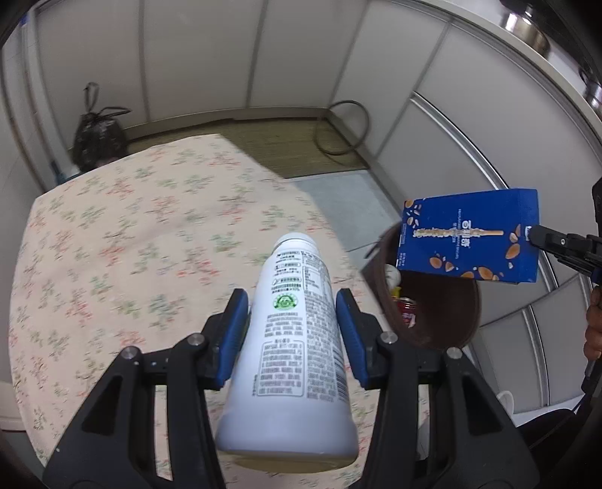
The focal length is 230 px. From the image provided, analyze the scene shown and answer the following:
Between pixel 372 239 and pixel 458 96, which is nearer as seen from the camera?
pixel 458 96

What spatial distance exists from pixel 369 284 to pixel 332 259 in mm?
78

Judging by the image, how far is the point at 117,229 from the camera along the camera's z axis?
27.9 cm

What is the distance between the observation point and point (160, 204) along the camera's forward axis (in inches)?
12.63

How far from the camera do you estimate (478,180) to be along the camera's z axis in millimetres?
464

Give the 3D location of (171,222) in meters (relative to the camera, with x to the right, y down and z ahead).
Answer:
(-0.176, -0.022, 0.311)

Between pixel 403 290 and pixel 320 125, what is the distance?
2.771 feet

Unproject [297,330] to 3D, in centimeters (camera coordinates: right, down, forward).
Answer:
(0.2, 3.4, 7.9)

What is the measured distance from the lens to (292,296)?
9.7cm

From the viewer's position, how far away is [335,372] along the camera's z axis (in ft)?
0.226

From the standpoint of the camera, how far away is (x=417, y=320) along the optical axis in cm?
49.8

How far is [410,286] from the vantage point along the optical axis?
0.524 meters

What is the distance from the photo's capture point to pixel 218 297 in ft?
0.895

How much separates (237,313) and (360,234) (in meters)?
0.679

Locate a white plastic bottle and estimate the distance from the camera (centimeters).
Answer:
(297, 320), 8.4 centimeters

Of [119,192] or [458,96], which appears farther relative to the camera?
[458,96]

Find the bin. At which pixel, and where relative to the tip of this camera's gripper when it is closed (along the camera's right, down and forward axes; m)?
[444, 316], offset (0.345, 0.143, 0.283)

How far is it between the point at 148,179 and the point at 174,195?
0.070 m

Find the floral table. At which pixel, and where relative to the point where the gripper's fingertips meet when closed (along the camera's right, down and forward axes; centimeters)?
[113, 226], offset (-27.3, -5.2, 14.9)

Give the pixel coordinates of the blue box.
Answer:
(470,235)

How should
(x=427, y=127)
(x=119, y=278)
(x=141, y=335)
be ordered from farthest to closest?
1. (x=427, y=127)
2. (x=119, y=278)
3. (x=141, y=335)
